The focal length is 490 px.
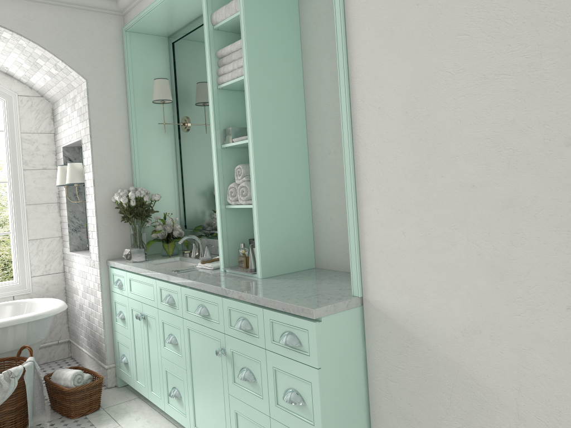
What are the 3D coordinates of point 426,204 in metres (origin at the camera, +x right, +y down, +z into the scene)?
(0.59, 0.05, 2.07)

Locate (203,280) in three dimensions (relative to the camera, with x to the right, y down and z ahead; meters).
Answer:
(-0.52, 0.55, 3.10)

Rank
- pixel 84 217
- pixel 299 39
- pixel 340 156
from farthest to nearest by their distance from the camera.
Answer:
1. pixel 84 217
2. pixel 299 39
3. pixel 340 156

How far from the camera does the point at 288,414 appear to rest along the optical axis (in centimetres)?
241

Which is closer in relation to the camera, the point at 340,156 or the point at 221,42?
the point at 340,156

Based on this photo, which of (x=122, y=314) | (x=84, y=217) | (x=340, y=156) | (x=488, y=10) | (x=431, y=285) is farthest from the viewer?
(x=84, y=217)

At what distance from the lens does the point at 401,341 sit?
87.3 inches

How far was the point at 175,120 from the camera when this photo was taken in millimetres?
4759

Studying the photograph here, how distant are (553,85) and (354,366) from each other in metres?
1.49

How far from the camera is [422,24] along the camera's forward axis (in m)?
2.03

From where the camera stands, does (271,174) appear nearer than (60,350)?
Yes

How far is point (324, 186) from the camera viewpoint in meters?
3.17

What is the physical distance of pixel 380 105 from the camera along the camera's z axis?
2234 millimetres

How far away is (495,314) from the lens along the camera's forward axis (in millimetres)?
1853

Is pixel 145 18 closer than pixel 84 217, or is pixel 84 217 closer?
pixel 145 18

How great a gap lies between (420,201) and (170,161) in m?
3.17

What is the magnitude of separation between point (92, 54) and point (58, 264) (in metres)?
2.30

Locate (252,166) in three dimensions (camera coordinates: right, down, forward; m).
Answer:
(-0.20, -0.16, 3.03)

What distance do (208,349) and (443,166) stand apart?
6.10ft

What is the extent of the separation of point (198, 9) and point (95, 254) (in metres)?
2.32

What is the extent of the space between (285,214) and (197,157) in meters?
1.63

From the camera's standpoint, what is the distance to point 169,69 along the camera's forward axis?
4.79 metres

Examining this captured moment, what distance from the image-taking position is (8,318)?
4069mm
